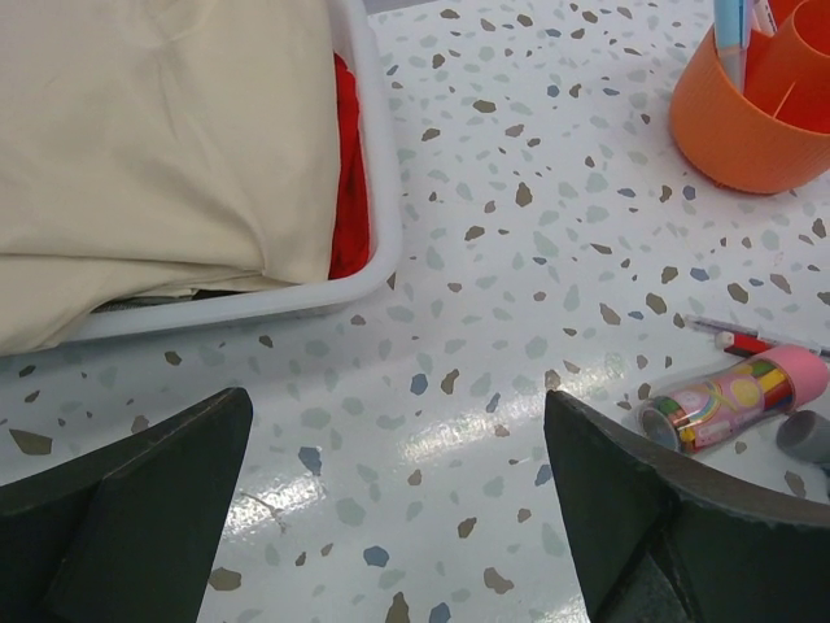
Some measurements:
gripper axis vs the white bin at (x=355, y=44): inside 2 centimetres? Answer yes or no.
no
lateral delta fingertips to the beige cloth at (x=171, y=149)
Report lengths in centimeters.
left: 11.5 centimetres
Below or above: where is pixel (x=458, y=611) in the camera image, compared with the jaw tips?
below
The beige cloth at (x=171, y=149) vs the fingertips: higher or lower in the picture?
higher
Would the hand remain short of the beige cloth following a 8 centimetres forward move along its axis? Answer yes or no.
yes
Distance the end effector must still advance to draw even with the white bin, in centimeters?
approx. 28.6 centimetres
